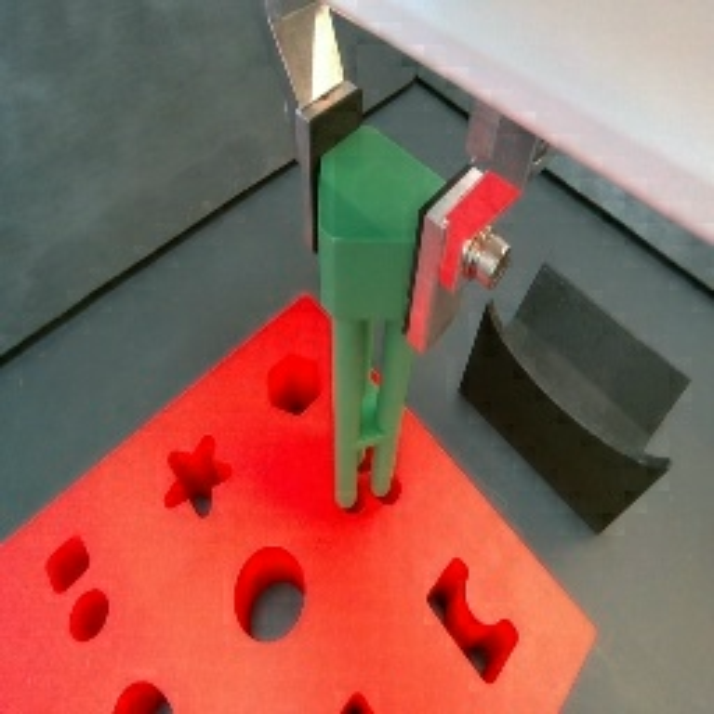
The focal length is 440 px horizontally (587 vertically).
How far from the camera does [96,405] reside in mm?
319

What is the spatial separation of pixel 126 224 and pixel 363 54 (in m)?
0.290

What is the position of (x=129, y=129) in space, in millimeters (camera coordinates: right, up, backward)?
(-185, 146, -365)

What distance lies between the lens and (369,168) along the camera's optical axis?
0.440 feet

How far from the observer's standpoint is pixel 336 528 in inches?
9.22

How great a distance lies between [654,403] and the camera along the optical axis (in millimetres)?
313

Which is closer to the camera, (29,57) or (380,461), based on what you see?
(380,461)

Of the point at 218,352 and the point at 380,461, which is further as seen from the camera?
the point at 218,352

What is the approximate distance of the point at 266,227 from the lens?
1.341 ft

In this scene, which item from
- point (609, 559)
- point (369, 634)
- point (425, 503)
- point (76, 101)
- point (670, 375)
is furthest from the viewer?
point (76, 101)

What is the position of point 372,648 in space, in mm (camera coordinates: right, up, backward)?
(11, -104, -209)

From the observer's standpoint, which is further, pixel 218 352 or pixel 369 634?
pixel 218 352

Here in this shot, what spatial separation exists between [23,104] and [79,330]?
0.430ft

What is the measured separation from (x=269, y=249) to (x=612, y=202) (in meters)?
0.334

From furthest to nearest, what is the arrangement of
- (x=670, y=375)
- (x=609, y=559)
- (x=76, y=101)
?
1. (x=76, y=101)
2. (x=670, y=375)
3. (x=609, y=559)

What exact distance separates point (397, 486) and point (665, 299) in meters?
0.301

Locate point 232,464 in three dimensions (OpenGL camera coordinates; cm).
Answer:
(-6.6, -4.5, -24.9)

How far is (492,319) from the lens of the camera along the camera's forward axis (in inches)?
10.99

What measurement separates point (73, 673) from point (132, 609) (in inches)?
1.16

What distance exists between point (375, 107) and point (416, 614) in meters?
0.428

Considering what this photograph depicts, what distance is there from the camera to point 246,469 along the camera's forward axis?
0.247 metres

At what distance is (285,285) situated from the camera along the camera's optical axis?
377 mm

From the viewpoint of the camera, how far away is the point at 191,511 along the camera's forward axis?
0.235 metres
